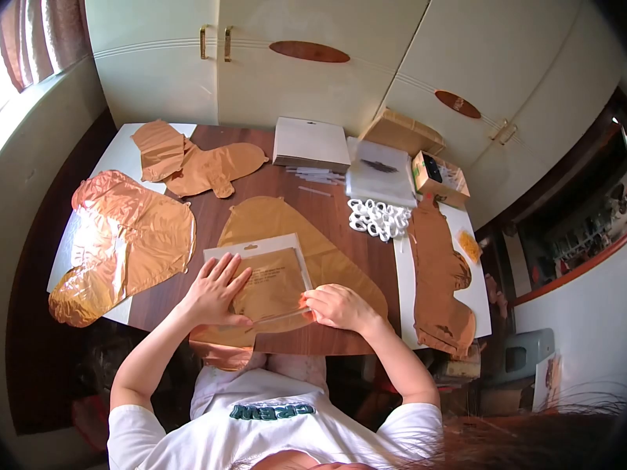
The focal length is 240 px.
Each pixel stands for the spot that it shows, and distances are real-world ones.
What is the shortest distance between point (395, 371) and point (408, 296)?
0.630 ft

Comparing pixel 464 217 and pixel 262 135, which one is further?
pixel 464 217

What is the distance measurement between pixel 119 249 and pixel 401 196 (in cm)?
71.4

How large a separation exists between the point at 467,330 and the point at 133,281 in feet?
2.613

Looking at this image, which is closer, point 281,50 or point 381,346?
point 381,346

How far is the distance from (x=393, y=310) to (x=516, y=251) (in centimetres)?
262.6

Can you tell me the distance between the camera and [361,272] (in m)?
0.508

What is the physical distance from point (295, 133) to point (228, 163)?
20.6 centimetres

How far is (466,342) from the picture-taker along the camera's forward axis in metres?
0.492

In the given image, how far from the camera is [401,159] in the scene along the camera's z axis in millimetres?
692

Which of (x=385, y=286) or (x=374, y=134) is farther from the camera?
(x=374, y=134)

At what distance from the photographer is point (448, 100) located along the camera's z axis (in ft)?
1.781

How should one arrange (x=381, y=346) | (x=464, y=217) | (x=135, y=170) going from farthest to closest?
(x=464, y=217), (x=135, y=170), (x=381, y=346)

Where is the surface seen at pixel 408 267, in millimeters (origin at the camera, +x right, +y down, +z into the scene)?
(230, 79, 550)

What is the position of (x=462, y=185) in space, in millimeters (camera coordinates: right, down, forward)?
(491, -156, 669)

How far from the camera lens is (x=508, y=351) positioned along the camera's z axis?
1251 millimetres

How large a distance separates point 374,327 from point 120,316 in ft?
1.579

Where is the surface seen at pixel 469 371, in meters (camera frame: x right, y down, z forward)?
(0.567, 0.491, 0.626)

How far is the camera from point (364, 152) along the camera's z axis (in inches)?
27.40

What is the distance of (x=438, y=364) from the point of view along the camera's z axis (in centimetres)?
62.0

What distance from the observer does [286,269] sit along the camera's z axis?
1.537 ft

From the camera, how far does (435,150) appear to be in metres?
0.649

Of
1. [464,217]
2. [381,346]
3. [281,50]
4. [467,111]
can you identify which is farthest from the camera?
[464,217]
